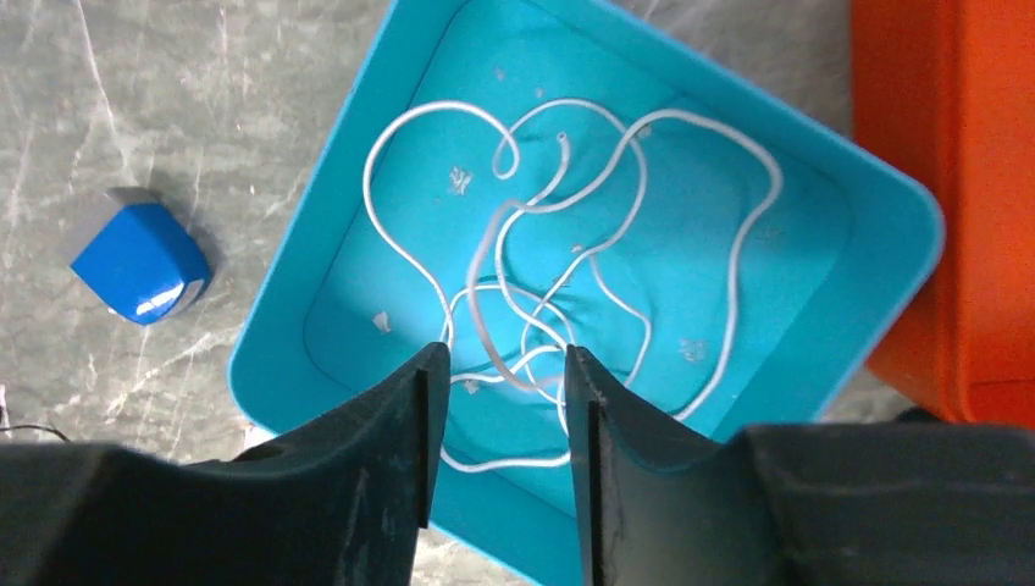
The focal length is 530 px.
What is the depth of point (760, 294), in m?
0.22
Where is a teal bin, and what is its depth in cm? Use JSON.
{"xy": [842, 247], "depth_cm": 21.0}
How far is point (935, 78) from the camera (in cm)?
15.6
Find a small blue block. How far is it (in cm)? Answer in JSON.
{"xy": [131, 250], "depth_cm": 22.5}
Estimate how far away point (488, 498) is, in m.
0.23
